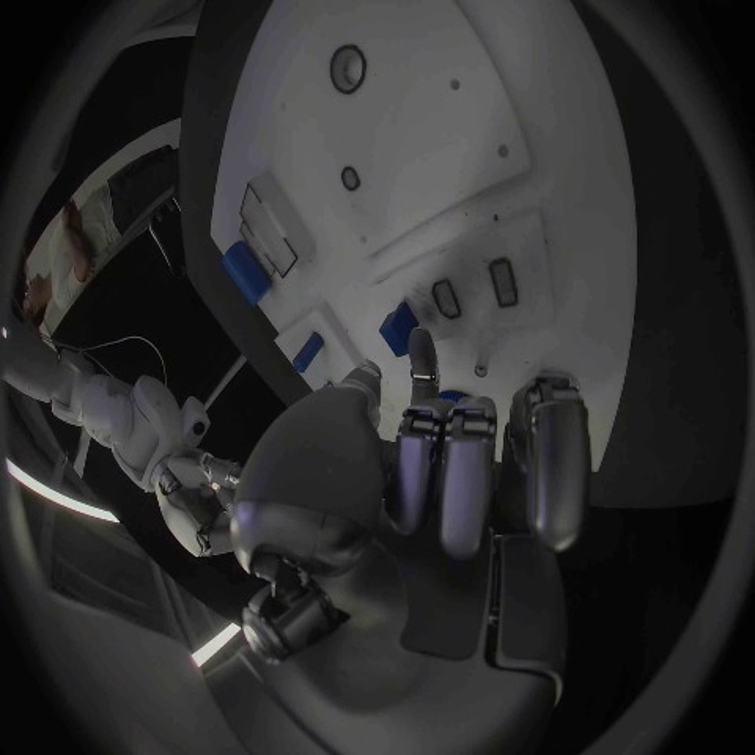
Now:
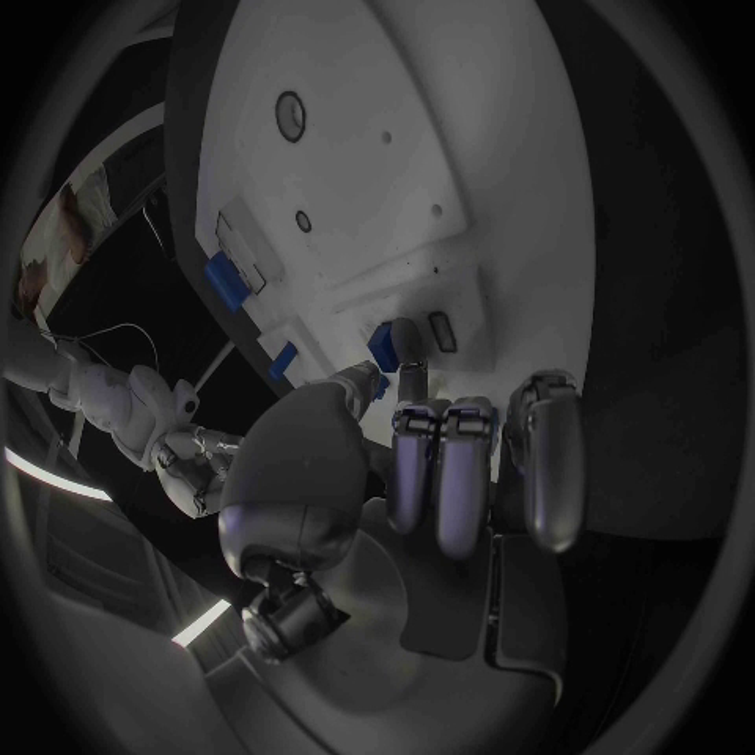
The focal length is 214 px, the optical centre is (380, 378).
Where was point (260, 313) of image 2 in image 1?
[279, 309]
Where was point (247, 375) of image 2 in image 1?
[257, 394]
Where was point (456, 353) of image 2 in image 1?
[517, 305]
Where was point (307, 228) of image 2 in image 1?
[354, 186]
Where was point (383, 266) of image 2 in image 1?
[437, 221]
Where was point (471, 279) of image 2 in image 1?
[535, 218]
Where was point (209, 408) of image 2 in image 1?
[219, 428]
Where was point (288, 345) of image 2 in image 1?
[313, 336]
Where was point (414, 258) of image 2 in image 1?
[473, 208]
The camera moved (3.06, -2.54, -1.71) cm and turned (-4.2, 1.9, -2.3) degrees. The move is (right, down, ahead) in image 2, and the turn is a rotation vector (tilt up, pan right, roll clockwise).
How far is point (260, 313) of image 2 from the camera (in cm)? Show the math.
Same point in image 1: (279, 309)
Lens distortion: too large to triangulate
Estimated depth ≈ 27.7 cm
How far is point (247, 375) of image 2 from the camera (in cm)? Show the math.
Same point in image 1: (257, 394)
Lens distortion: too large to triangulate
Estimated depth ≈ 143.1 cm
